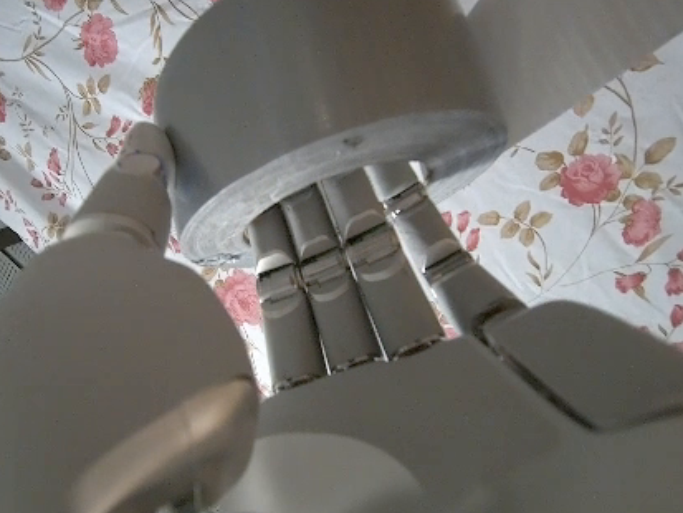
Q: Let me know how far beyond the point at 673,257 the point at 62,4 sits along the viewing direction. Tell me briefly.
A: The point at 62,4 sits 2.6 inches further back.
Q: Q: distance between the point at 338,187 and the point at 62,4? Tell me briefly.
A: Estimated: 22.2 inches.
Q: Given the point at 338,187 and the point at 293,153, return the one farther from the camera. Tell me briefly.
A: The point at 338,187 is further.
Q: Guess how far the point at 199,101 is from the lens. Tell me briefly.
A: Approximately 3.9 inches.
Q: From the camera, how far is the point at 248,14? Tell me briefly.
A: 3.7 inches or so.
